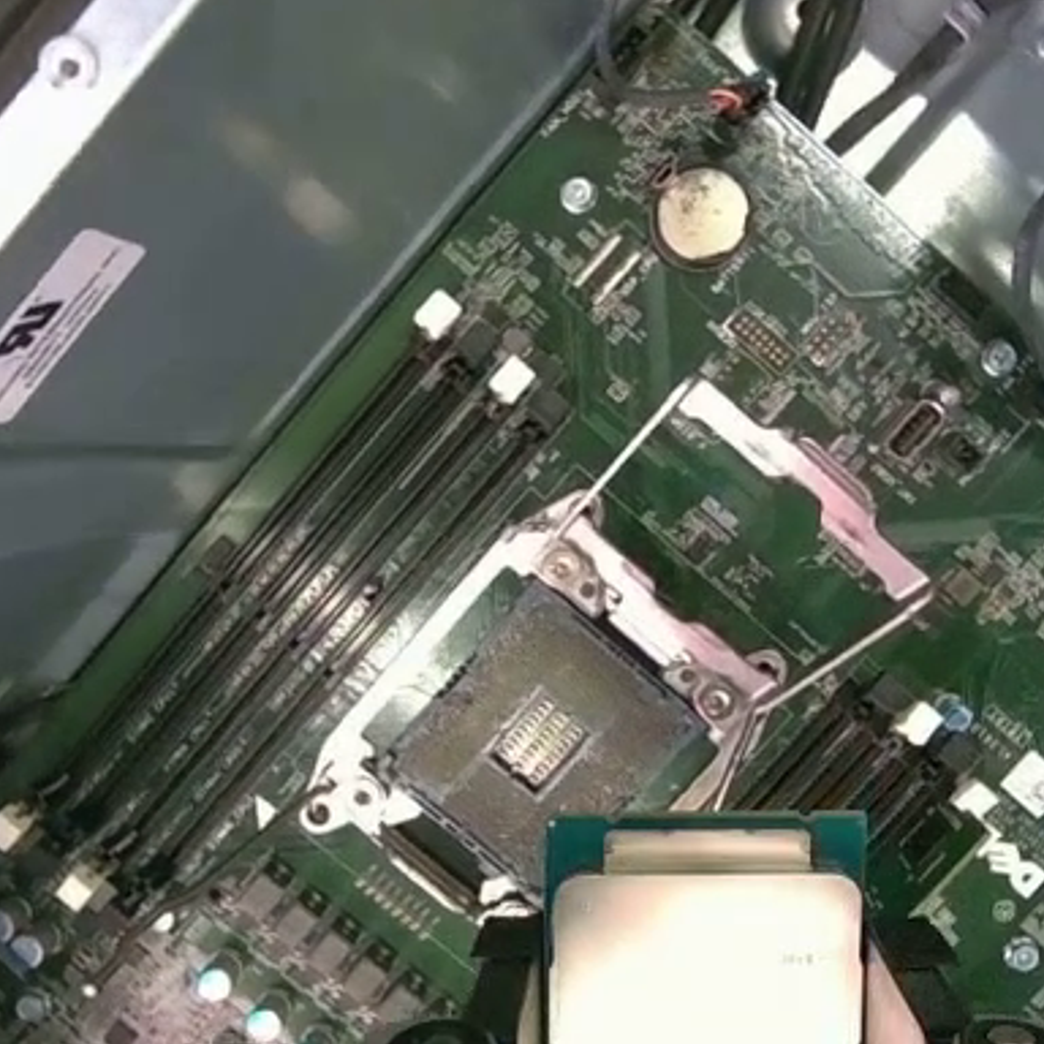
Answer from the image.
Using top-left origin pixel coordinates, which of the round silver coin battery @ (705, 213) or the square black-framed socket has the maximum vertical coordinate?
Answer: the square black-framed socket
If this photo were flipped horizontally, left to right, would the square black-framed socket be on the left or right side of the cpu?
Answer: right
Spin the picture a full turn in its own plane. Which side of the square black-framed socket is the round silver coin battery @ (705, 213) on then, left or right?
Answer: right
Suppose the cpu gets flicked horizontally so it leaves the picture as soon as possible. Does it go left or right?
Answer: right
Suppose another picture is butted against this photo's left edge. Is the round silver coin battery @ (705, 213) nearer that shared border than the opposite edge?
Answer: no
